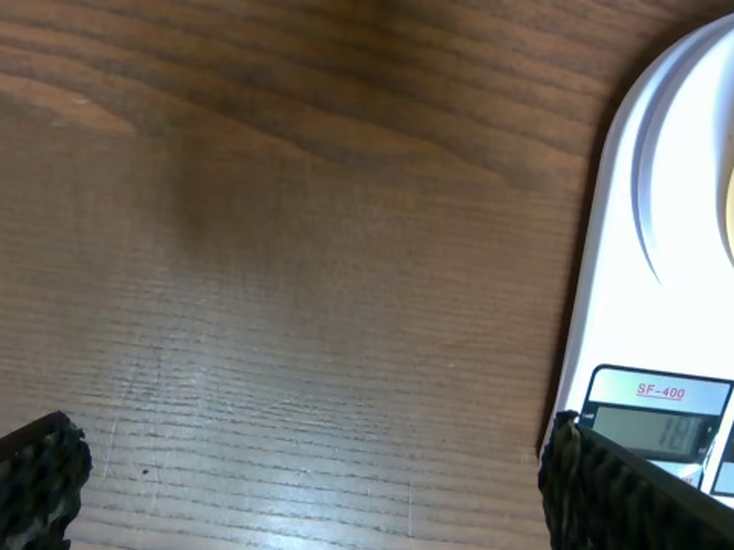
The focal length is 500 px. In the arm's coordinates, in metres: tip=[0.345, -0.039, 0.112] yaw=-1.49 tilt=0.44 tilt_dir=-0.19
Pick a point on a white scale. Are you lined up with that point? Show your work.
White scale: at (685, 372)
Going straight down, the gripper lands at: (284, 343)
Gap right in the picture ~ 0.172 m
Gap up in the picture ~ -0.011 m
Picture right, in the arm's axes = (cos(yaw), sin(yaw)) = (cos(-1.49), sin(-1.49)) = (0.081, -0.997)
Picture up, in the arm's axes = (-sin(yaw), cos(yaw)) = (0.997, 0.081)
Move = gap right * picture right + gap up * picture up = 0.172 * (0.081, -0.997) + (-0.011) * (0.997, 0.081) = (0.003, -0.172) m
Goal = tip + move = (0.345, -0.039) + (0.003, -0.172) = (0.348, -0.211) m
Length of the move = sqrt(0.003**2 + (-0.172)**2) = 0.172 m
Lined up (within 0.02 m)? 0.172 >= 0.02, so no
